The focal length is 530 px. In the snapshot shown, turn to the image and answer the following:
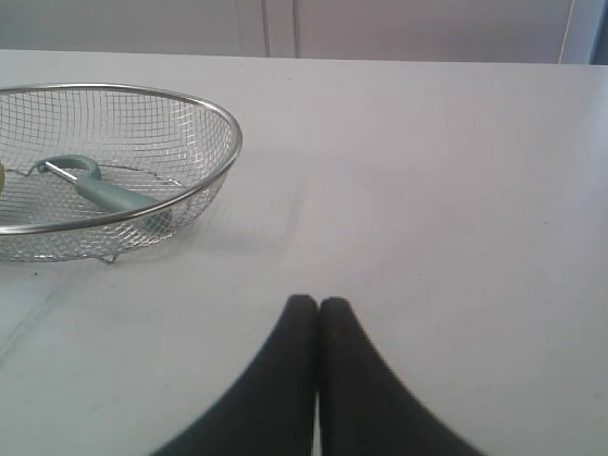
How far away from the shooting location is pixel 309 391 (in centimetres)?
9.2

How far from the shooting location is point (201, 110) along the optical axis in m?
0.45

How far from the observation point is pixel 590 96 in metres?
0.56

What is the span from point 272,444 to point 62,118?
0.50 meters

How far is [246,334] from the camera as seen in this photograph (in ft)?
1.07

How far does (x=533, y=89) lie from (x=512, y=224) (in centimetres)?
25.6

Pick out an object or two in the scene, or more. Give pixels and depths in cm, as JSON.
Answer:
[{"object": "basket", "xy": [206, 109], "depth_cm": 44.1}]

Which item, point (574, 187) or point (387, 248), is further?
point (574, 187)

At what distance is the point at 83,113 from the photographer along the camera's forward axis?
501 mm

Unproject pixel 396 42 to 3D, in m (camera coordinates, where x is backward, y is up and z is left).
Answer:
(-1.024, 0.361, -0.180)

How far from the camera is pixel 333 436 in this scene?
0.07m

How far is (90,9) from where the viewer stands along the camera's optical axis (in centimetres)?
107.7

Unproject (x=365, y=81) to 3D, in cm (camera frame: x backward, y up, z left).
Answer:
(-62.2, 17.3, -7.3)

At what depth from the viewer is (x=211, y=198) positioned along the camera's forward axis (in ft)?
1.25

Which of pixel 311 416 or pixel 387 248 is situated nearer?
pixel 311 416

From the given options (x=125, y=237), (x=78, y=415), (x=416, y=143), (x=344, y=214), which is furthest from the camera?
(x=416, y=143)

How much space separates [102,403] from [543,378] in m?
0.23

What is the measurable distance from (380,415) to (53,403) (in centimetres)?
27.7
